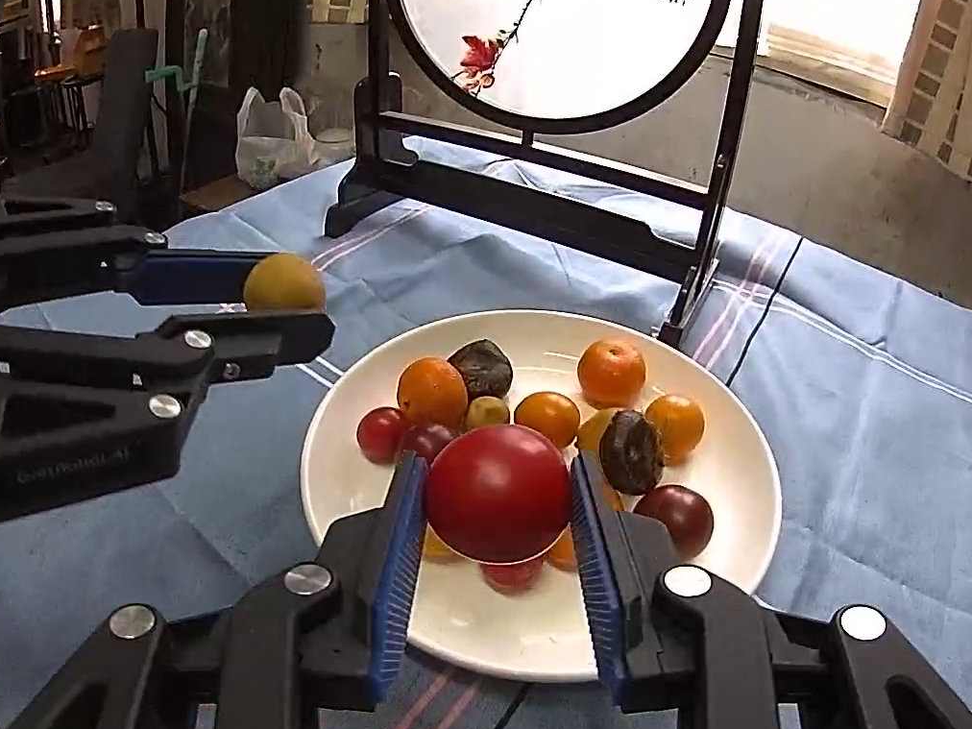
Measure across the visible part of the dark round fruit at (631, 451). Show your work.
True size ≈ 4.1 cm
Edge pixels: (631, 410), (631, 494)
Apparent size = 494 − 410 = 84 px
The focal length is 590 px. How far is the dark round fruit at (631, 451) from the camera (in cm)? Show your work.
Depth = focal length × true size / apparent size = 590 × 4.1 / 84 = 28.8 cm
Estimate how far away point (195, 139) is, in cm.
163.0
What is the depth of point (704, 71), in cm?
101.8
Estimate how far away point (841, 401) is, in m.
0.397
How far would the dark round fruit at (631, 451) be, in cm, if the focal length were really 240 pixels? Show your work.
Depth = focal length × true size / apparent size = 240 × 4.1 / 84 = 11.7 cm
